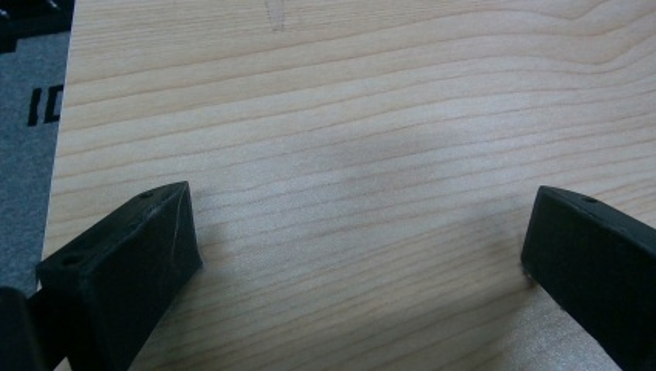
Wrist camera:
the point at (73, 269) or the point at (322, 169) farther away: the point at (322, 169)
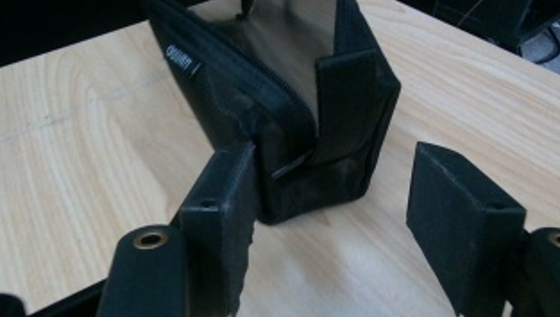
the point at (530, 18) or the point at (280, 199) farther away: the point at (530, 18)
